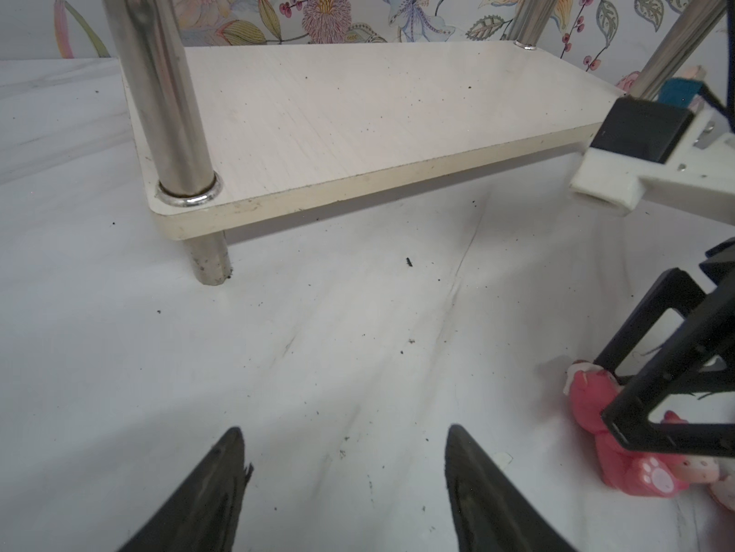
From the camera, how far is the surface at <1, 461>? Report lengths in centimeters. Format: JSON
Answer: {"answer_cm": 12.5}
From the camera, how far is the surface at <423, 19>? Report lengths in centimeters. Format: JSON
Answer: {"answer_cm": 59.1}
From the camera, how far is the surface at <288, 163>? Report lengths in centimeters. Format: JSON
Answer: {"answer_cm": 18.0}
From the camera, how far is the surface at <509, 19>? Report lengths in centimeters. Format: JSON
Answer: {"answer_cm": 69.3}
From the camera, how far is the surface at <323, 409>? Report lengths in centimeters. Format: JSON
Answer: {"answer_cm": 16.6}
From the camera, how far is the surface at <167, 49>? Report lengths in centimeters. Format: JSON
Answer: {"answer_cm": 10.4}
